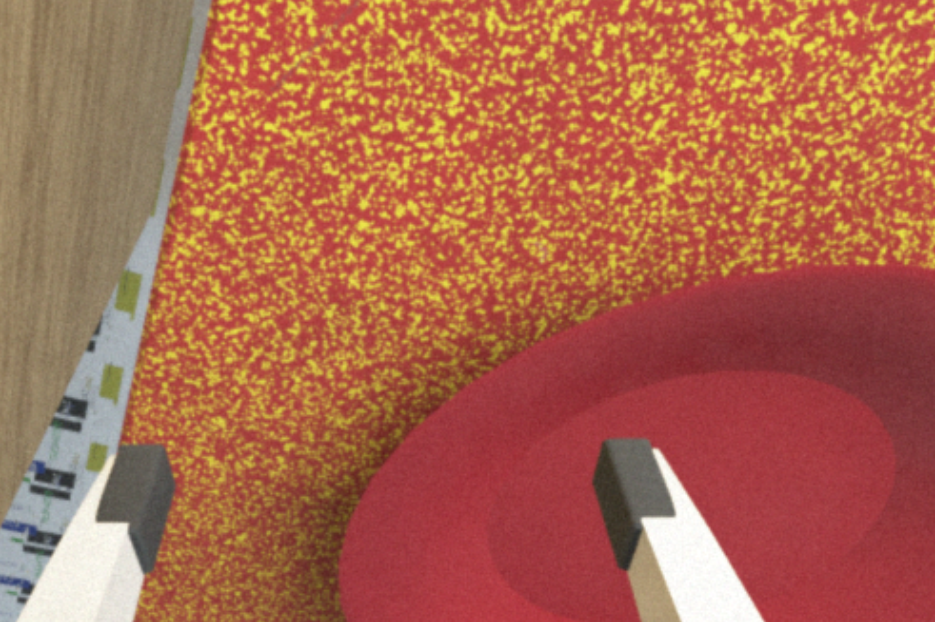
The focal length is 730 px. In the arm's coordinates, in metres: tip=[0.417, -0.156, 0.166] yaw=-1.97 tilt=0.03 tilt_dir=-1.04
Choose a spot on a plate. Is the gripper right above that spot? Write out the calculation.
Plate: at (802, 457)
Going straight down, the gripper lands at: (374, 231)
Error right in the image ≈ 0.113 m
Error up in the image ≈ -0.069 m
Image right, in the arm's axes = (cos(yaw), sin(yaw)) = (cos(-1.97), sin(-1.97)) = (-0.389, -0.921)
Image up, in the arm's axes = (-sin(yaw), cos(yaw)) = (0.921, -0.389)
Move = error right · image right + error up · image up = 0.113 · (-0.389, -0.921) + (-0.069) · (0.921, -0.389) = (-0.108, -0.077) m
Goal = tip + move = (0.417, -0.156) + (-0.108, -0.077) = (0.309, -0.233) m
Length of the move = √((-0.108)² + (-0.077)²) = 0.133 m
Lined up (within 0.02 m)? 0.133 ≥ 0.02, so no
